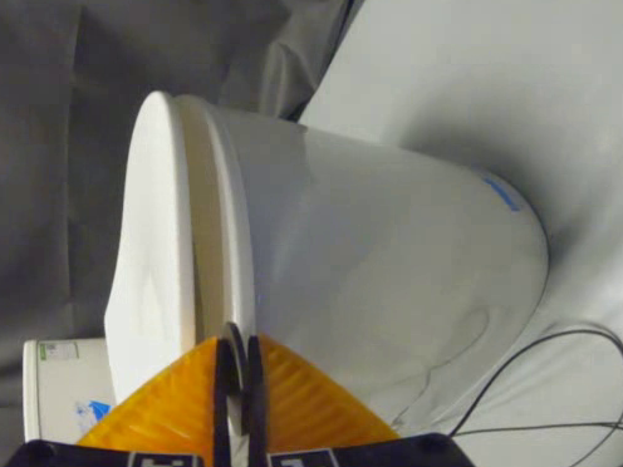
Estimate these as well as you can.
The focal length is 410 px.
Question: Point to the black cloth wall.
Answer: (30,37)

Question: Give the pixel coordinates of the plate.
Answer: No plate visible

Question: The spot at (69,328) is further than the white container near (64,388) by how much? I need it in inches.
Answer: 25.6

